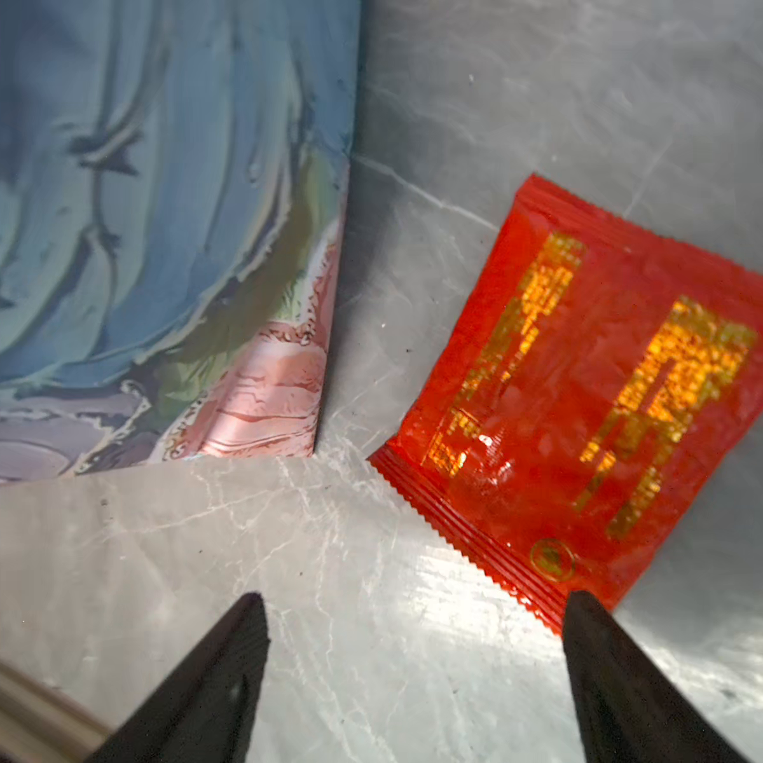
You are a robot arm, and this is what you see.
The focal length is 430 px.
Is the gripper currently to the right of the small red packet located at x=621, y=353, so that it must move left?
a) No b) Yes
a)
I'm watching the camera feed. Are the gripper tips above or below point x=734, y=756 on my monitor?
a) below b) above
b)
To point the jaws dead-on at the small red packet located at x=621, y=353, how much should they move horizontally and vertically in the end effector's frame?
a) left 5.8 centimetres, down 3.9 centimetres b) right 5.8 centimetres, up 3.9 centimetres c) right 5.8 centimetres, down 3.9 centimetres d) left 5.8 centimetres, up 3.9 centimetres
b)
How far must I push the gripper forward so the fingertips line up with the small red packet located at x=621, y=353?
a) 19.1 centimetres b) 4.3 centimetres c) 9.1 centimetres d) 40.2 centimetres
b)
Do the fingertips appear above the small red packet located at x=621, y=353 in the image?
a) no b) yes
a)
